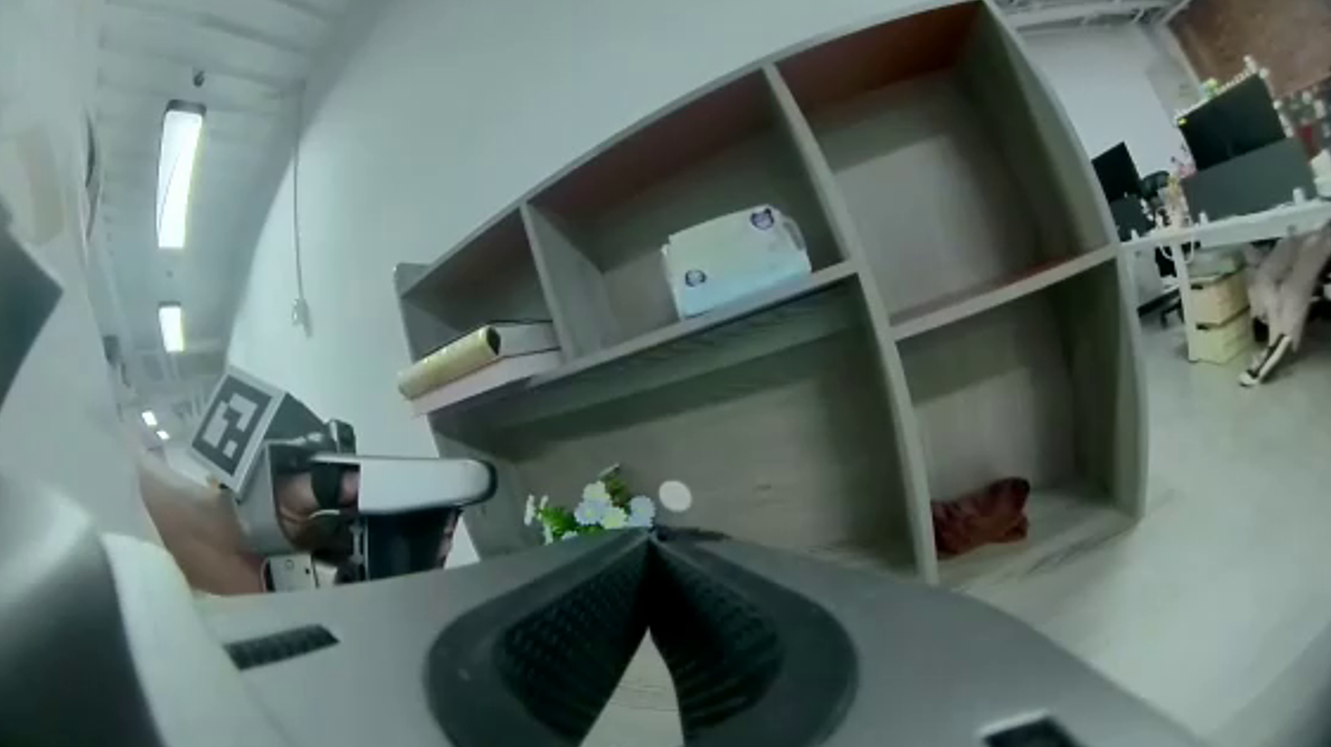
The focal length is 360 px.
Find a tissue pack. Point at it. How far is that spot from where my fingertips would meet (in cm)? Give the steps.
Where the fingertips would meet: pixel (627, 517), depth ≈ 10.7 cm
Tissue pack: pixel (736, 259), depth ≈ 34.7 cm
Forward = object depth − fingertip depth = 34.7 − 10.7 = 24.0 cm
Right of the fingertips ≈ 9.4 cm
Down from the fingertips ≈ -14.2 cm
Distance = √(forward² + right² + down²) = √(24.0² + 9.4² + (-14.2)²) = 29.4 cm
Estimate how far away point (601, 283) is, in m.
0.51
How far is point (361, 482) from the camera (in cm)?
15.5
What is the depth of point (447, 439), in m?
0.54
